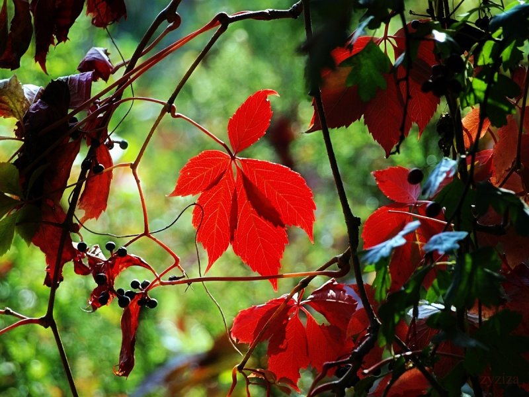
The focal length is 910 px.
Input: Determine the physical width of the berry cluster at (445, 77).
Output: 3.2 centimetres.
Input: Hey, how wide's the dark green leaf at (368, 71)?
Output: 4.5 centimetres.
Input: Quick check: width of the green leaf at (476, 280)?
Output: 4.4 centimetres.
